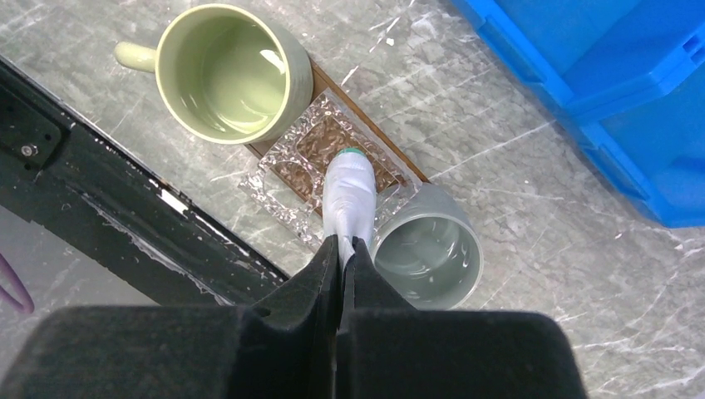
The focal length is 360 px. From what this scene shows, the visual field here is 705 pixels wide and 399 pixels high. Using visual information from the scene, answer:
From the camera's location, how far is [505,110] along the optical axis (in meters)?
0.363

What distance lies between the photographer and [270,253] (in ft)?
1.313

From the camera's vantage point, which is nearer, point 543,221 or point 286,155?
point 286,155

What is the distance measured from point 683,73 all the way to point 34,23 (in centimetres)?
54.1

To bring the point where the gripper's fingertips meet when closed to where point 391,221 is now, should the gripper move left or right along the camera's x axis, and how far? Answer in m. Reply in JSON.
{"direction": "right", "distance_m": 0.030}

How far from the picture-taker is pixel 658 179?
37.3 centimetres

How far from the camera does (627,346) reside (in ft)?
1.456

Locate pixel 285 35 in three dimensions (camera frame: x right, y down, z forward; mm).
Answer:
(-55, -122, 269)

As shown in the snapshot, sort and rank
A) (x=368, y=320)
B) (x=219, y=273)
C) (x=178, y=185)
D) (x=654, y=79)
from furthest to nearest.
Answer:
1. (x=219, y=273)
2. (x=178, y=185)
3. (x=654, y=79)
4. (x=368, y=320)

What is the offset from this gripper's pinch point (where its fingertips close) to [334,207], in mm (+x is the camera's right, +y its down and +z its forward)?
(-5, -14, 16)

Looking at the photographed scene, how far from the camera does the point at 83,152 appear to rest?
0.366m

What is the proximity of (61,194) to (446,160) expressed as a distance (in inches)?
15.89

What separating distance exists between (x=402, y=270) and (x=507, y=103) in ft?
0.646

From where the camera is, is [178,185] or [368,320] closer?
[368,320]

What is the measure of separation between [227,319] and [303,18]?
355mm

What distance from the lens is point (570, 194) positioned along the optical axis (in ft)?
1.273

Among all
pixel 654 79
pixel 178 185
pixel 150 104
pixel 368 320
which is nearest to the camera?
pixel 368 320

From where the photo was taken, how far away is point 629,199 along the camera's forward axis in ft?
1.181

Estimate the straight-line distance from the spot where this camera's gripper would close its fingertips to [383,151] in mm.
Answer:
128

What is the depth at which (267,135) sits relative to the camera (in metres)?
0.259

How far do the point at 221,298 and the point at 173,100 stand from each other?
0.244m

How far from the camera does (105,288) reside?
405 millimetres

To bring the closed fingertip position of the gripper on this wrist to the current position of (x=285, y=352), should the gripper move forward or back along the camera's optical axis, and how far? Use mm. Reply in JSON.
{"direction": "back", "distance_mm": 100}

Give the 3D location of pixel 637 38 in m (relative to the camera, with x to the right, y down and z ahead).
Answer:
(0.227, -0.130, 0.291)

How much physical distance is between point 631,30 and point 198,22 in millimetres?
351

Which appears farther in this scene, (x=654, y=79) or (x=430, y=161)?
(x=430, y=161)

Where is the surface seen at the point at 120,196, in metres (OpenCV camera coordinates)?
(-0.253, -0.001, 0.379)
